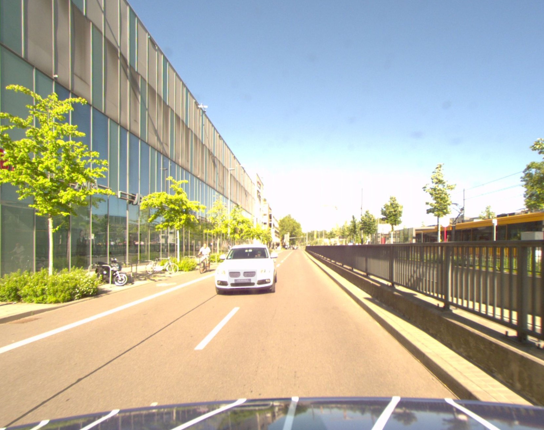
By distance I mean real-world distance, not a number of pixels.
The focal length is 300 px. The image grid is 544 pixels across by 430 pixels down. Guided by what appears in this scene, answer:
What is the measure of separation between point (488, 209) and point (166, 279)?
40.4m

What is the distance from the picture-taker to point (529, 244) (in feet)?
39.9

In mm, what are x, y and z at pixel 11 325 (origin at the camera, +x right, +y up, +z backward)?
(-5931, -2570, -7150)

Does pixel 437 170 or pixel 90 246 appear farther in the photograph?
pixel 437 170

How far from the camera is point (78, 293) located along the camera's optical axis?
9.37 meters

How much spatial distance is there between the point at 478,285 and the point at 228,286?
6940mm

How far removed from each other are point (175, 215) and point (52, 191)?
31.5ft

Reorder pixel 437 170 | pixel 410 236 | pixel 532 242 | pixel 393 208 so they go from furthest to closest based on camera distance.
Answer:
pixel 393 208, pixel 410 236, pixel 437 170, pixel 532 242

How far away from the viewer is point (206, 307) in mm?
8288

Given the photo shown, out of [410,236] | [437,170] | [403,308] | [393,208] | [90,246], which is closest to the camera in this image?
[403,308]

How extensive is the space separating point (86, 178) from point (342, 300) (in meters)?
8.86

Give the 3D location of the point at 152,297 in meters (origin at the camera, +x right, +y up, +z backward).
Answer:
(-4.08, -2.88, -10.51)

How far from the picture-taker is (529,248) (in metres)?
12.3

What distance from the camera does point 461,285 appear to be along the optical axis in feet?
11.7

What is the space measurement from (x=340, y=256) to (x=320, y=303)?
6710mm

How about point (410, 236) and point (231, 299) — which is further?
point (410, 236)

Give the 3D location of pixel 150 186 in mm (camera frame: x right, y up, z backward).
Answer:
(-9052, 2001, -23964)

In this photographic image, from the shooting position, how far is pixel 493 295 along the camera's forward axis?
2999mm

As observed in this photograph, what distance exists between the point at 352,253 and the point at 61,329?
29.9 ft

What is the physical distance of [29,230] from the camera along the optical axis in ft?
44.2

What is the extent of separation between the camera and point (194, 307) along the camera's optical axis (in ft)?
27.8

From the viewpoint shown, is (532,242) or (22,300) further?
(532,242)

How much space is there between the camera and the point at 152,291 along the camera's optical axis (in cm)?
1187
